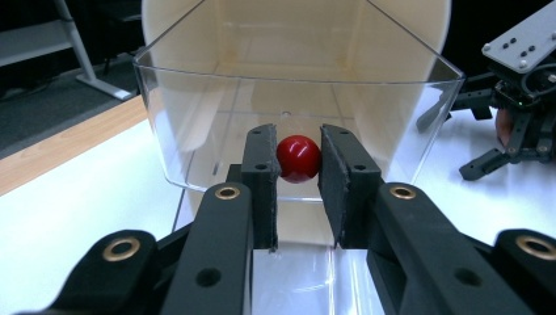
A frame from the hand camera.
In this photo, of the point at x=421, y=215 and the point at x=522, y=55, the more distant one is the point at x=522, y=55.
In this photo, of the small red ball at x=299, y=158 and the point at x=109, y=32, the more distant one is the point at x=109, y=32.
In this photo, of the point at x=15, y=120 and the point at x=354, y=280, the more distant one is the point at x=15, y=120.
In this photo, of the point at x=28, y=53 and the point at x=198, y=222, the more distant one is the point at x=28, y=53.
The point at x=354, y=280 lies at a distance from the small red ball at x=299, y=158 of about 15.7 cm.
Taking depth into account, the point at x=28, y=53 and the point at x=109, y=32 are 65.3 cm apart.
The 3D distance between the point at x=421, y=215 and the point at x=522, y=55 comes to 28.7 cm.
